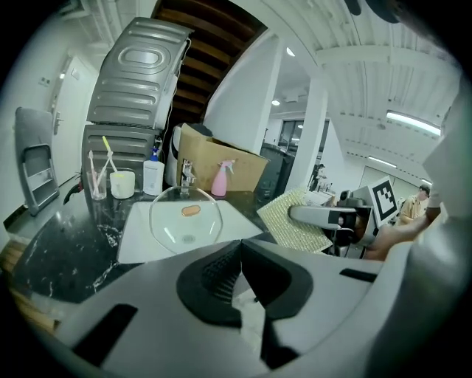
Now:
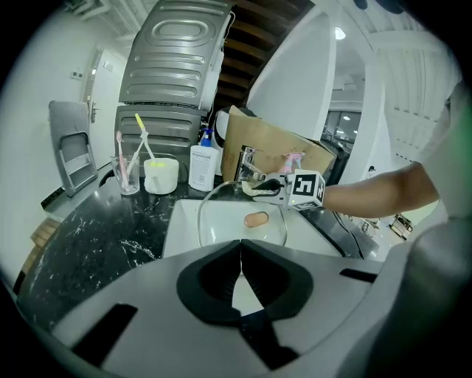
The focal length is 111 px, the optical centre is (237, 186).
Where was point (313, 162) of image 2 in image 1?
[247, 167]
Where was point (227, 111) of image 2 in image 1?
[180, 127]
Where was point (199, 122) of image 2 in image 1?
[153, 140]
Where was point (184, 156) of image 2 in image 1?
[140, 169]
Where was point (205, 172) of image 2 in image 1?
[154, 180]
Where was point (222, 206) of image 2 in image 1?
[168, 205]
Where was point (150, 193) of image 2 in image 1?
[115, 198]
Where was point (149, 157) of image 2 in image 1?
[113, 171]
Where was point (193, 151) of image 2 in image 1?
[145, 165]
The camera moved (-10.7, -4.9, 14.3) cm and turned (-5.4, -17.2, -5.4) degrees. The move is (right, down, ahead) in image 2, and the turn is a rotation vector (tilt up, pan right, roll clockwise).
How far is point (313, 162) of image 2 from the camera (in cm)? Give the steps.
Match in image 1: (247, 167)
Lens distortion: too large to triangulate
Depth by eye ≈ 52.3 cm
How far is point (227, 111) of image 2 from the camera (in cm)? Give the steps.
Match in image 1: (180, 127)
Lens distortion: too large to triangulate
Depth by eye ≈ 119.8 cm
